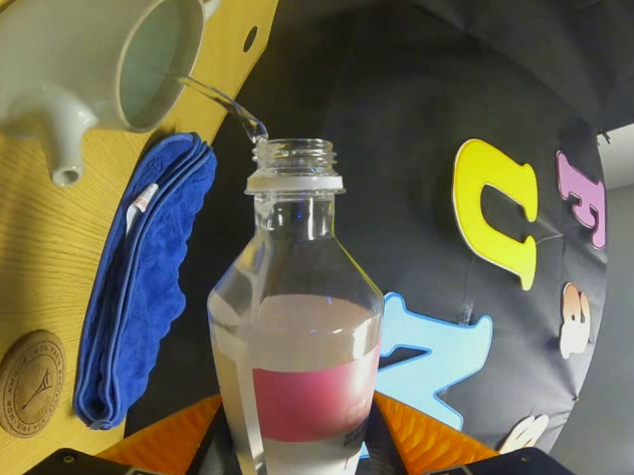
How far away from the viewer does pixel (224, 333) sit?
8.9 centimeters

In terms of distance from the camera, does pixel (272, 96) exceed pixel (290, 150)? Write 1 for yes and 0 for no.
1

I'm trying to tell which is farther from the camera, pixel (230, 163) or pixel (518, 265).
Pixel (518, 265)

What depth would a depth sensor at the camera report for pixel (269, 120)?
56.5 centimeters

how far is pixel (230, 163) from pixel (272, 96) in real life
18.9 centimeters

